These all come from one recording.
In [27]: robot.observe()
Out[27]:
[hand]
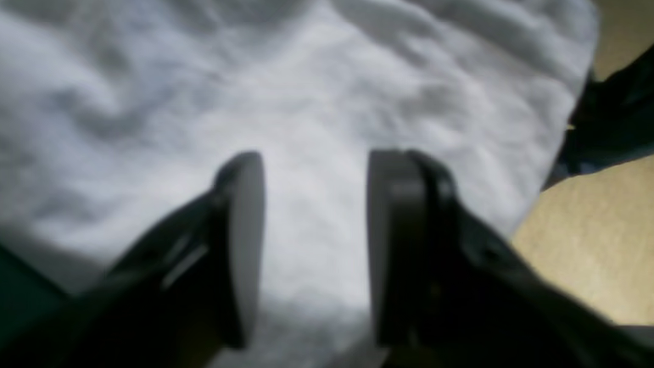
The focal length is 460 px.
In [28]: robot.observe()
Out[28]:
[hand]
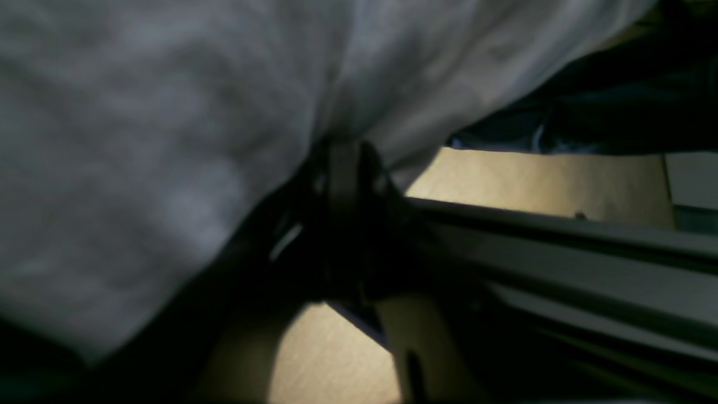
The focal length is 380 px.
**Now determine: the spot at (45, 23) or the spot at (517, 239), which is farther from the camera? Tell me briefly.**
The spot at (517, 239) sits farther back.

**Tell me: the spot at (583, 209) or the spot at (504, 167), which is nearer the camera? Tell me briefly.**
The spot at (504, 167) is closer.

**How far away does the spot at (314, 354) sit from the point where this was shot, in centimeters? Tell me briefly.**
110.9 centimetres, roughly.

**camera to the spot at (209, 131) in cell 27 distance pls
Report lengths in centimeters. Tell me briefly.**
19.3 centimetres or so.

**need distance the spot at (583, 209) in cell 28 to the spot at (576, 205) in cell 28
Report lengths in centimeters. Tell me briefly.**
That's roughly 8.5 centimetres.

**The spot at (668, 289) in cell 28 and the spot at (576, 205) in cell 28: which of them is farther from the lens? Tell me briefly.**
The spot at (576, 205) in cell 28 is the more distant one.

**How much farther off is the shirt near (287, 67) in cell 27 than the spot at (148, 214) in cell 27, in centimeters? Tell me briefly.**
It's 3.2 centimetres farther away.

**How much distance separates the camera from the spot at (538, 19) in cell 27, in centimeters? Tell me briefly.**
Somewhere near 21.1 centimetres.

